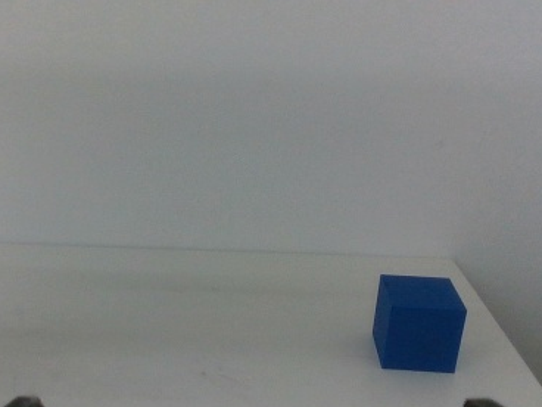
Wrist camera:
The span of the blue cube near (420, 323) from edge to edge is 6.2 centimetres.
